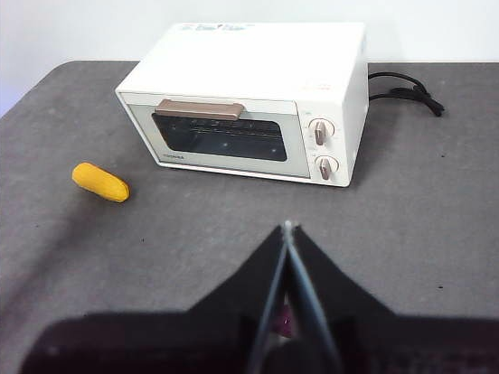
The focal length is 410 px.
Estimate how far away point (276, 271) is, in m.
0.10
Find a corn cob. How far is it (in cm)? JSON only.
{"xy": [100, 182], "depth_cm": 73.1}
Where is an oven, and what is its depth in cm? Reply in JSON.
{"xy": [251, 104], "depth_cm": 57.8}
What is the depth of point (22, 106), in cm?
102.0
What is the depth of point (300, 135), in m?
0.60
